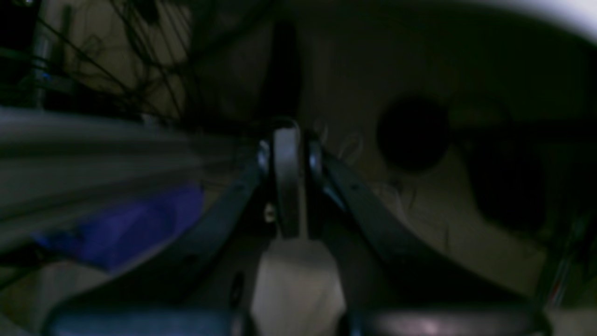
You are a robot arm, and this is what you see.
pixel (475,62) / pixel (344,82) distance (inches) ... 8.0
pixel (475,62) z-depth (inches) ... 15.6
pixel (465,124) camera range (inches) ... 16.2
nearer of pixel (177,102) and pixel (344,82) ... pixel (344,82)
